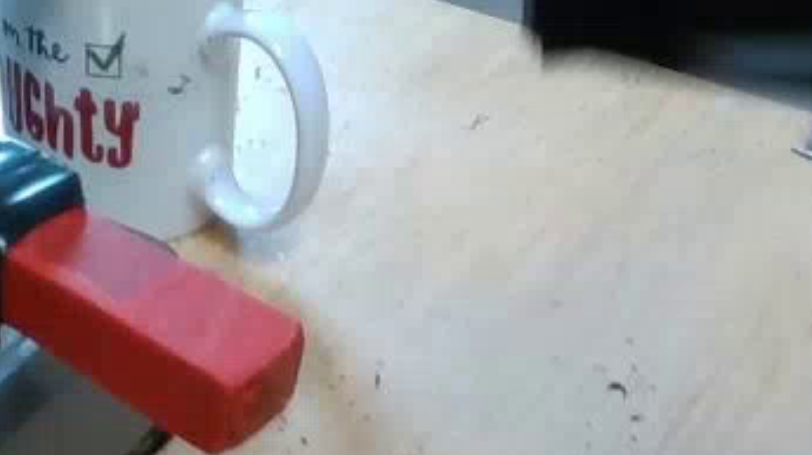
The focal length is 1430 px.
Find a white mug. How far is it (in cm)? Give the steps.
Pixel: (119, 15)
Edges: (0, 74), (305, 40)
Span in pixels = √((305 - 0)² + (74 - 40)²) = 307 px
Physical span ≈ 10.2 cm
Depth = focal length · physical span / span in pixels = 1430 · 10.2 / 307 = 47.5 cm
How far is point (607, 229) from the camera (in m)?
0.52
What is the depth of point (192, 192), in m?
0.49
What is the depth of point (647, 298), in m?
0.49
